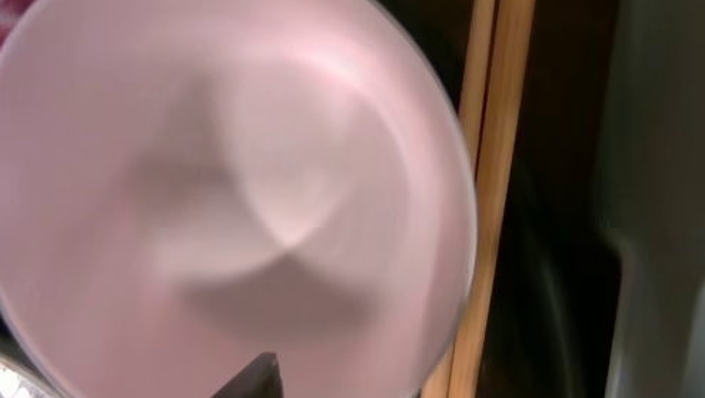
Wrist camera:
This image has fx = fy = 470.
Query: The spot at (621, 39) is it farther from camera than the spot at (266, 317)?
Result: No
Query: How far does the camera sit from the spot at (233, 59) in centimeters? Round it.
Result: 13 centimetres
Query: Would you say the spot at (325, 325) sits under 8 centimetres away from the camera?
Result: No
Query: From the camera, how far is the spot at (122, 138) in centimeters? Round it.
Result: 14 centimetres
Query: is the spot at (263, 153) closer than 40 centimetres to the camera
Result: Yes
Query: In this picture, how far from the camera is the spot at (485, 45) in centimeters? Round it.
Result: 11 centimetres
